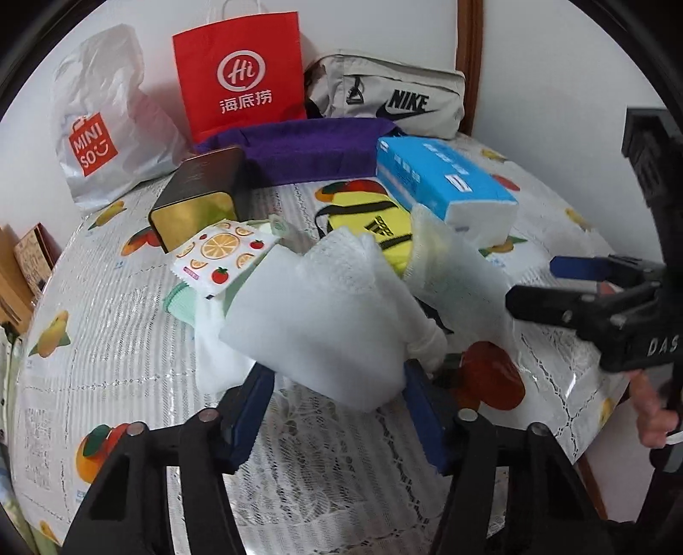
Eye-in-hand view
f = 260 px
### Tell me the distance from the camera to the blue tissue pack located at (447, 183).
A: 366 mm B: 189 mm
B

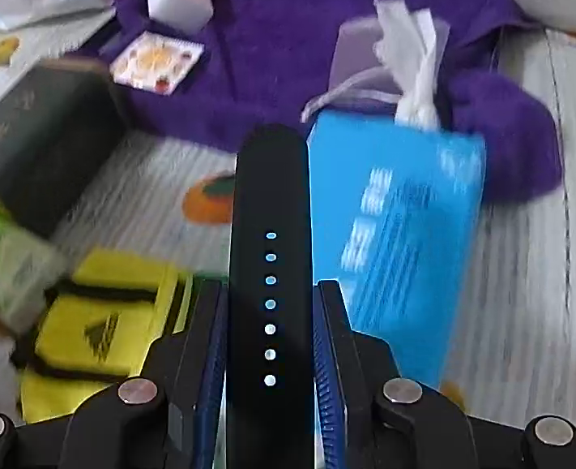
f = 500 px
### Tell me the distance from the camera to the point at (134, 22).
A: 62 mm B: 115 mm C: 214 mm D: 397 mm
D

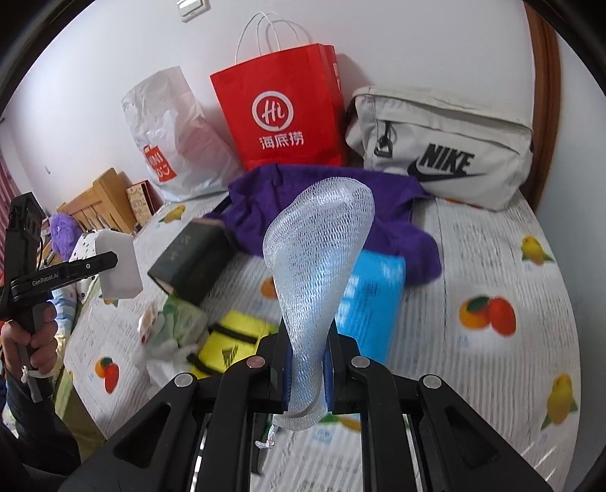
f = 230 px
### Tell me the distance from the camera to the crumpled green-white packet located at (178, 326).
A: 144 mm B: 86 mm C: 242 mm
C

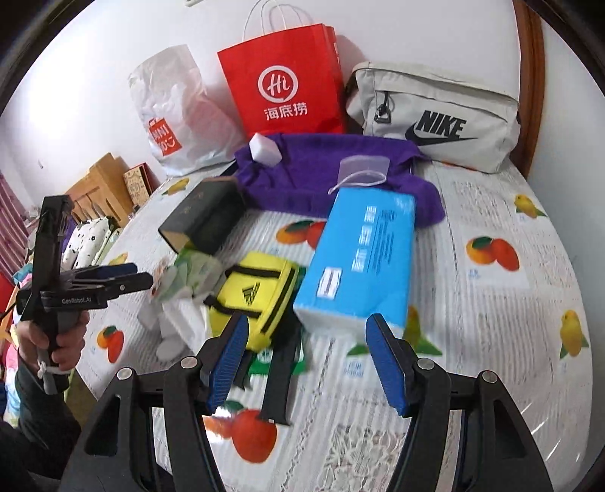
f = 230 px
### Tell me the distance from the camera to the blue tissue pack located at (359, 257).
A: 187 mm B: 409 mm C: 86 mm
A

